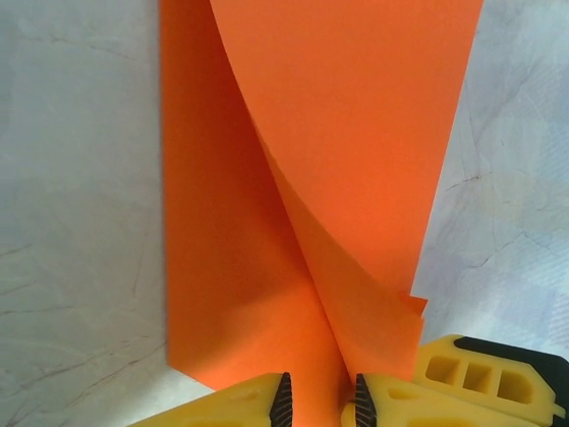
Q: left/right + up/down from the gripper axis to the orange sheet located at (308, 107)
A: left by 0.3 centimeters and up by 5.9 centimeters
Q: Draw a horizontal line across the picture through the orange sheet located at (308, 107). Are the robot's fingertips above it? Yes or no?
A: no
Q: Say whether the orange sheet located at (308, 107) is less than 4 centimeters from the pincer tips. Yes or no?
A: no
